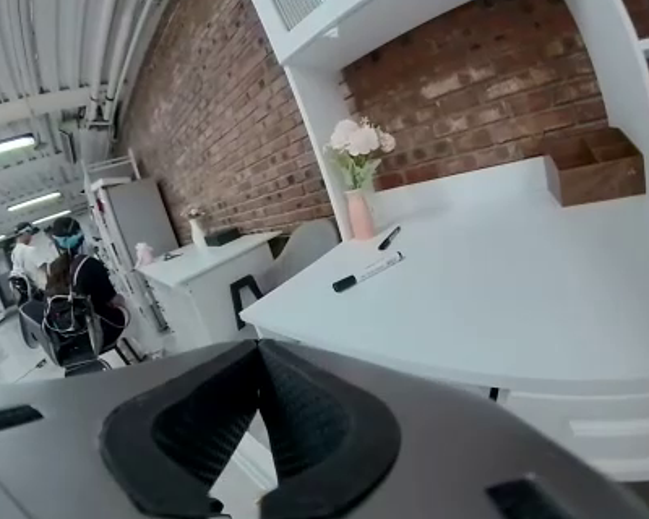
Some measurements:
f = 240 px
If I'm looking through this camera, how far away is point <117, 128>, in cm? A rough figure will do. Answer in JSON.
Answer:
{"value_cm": 225}
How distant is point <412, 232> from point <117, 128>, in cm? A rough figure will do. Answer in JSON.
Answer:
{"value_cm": 379}
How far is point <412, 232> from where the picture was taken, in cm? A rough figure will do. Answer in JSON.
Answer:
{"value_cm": 59}
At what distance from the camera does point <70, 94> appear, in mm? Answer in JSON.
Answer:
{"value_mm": 1362}
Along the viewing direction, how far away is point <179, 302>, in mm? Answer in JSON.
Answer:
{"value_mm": 1031}
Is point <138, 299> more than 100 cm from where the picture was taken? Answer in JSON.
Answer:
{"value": true}
